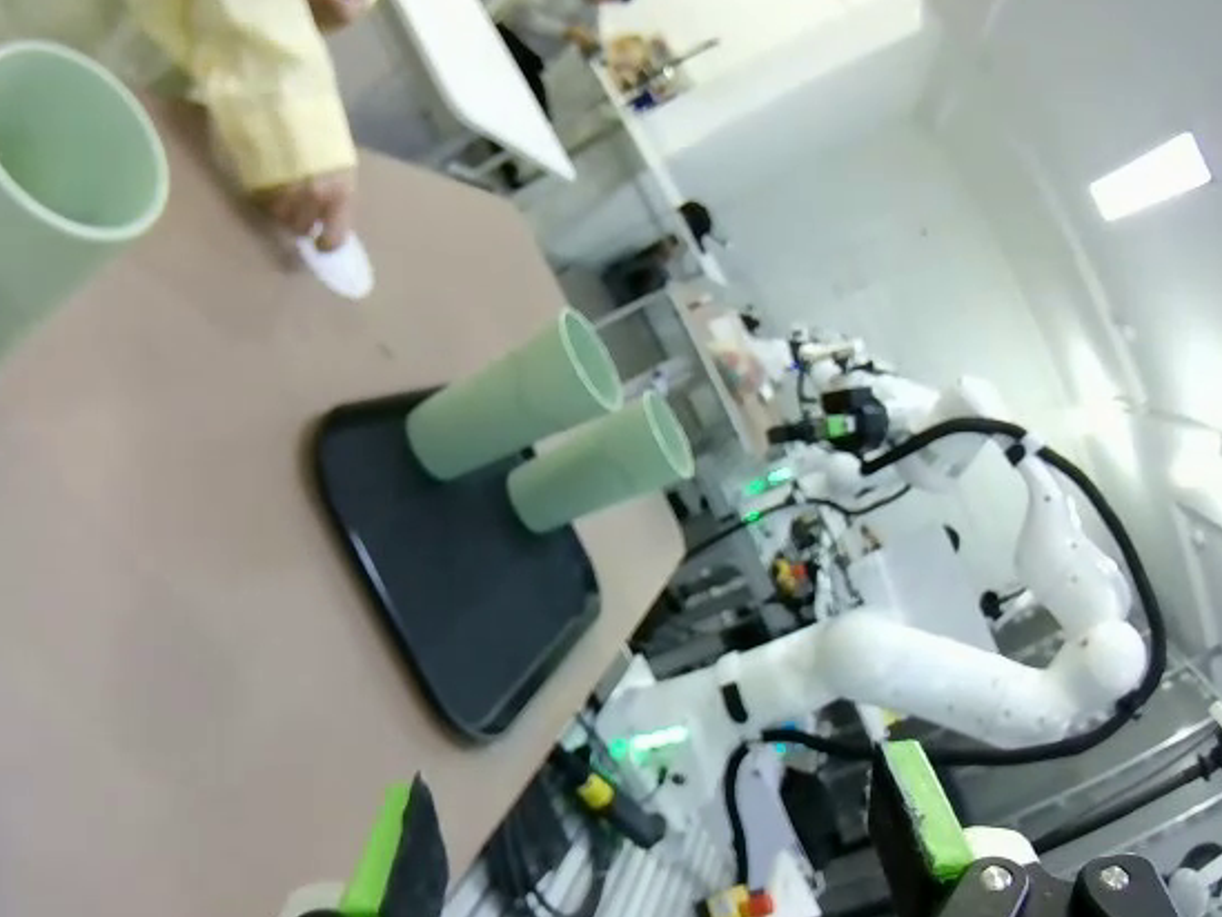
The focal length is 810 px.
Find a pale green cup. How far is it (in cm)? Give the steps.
Location: (631, 455)
Edge pixels: (515, 511), (682, 428)
Size in pixels = √((682 - 515)² + (511 - 428)²) = 186 px
Physical size ≈ 17.6 cm
Distance = focal length × physical size / size in pixels = 810 × 17.6 / 186 = 76.6 cm
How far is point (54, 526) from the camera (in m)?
0.321
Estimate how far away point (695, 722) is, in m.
1.031
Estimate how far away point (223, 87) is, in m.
0.510
